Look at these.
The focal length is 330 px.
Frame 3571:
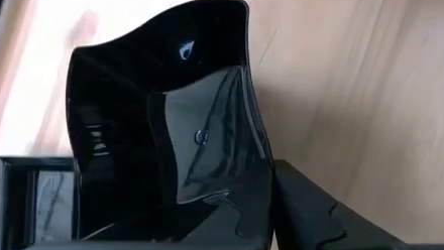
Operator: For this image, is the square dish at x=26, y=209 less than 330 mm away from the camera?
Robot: Yes.
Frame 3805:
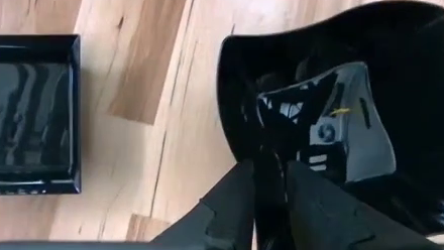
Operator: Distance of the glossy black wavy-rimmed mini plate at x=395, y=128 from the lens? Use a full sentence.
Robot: The photo places the glossy black wavy-rimmed mini plate at x=395, y=128 at a depth of 125 mm.
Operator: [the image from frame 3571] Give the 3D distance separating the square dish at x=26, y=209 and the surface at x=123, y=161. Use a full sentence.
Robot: The surface at x=123, y=161 lies at a distance from the square dish at x=26, y=209 of about 93 mm.
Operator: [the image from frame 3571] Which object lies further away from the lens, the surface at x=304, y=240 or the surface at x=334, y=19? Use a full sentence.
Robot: In terms of distance to the camera, between the surface at x=304, y=240 and the surface at x=334, y=19 the larger belongs to the surface at x=334, y=19.
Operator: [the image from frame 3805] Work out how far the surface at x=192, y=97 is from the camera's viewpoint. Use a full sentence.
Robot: Seen from the camera, the surface at x=192, y=97 lies at a depth of 152 mm.
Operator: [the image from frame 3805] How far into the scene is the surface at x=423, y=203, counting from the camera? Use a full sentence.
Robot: The surface at x=423, y=203 has a depth from the camera of 120 mm.
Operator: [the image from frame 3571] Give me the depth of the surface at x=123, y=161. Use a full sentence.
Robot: The z-distance from the camera to the surface at x=123, y=161 is 159 mm.
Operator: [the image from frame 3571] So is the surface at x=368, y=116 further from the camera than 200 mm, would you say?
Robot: No.
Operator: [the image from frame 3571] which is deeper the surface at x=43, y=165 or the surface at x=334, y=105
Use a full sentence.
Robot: Between the surface at x=43, y=165 and the surface at x=334, y=105, the object deeper in the scene is the surface at x=43, y=165.
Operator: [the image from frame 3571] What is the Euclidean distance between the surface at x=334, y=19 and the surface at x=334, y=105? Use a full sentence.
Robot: distance from the surface at x=334, y=19 to the surface at x=334, y=105 is roughly 39 mm
